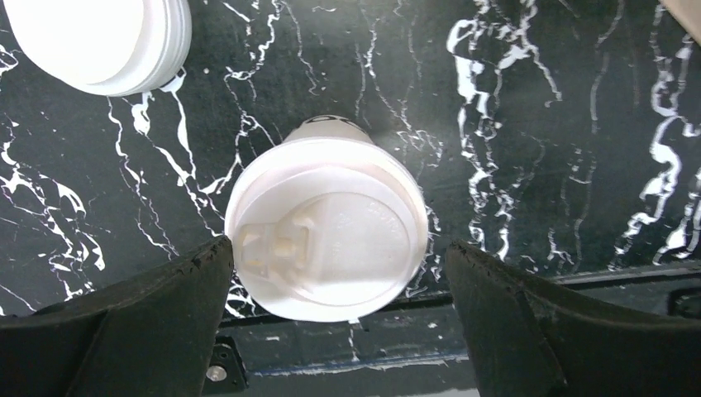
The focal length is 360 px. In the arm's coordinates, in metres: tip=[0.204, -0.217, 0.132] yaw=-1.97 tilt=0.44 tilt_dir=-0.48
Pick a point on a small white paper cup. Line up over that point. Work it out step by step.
Small white paper cup: at (326, 240)
Spot straight below the gripper: (338, 244)
Error right in the image ≈ -0.005 m
Error up in the image ≈ 0.003 m
Image right, in the arm's axes = (cos(yaw), sin(yaw)) = (cos(-1.97), sin(-1.97)) = (-0.389, -0.921)
Image up, in the arm's axes = (-sin(yaw), cos(yaw)) = (0.921, -0.389)
Move = error right × image right + error up × image up = -0.005 × (-0.389, -0.921) + 0.003 × (0.921, -0.389) = (0.005, 0.003) m
New position = tip + move = (0.204, -0.217) + (0.005, 0.003) = (0.209, -0.214) m
Length of the move = √(0.005² + 0.003²) = 0.006 m
Lined up already (within 0.02 m)? 0.006 < 0.02, so yes
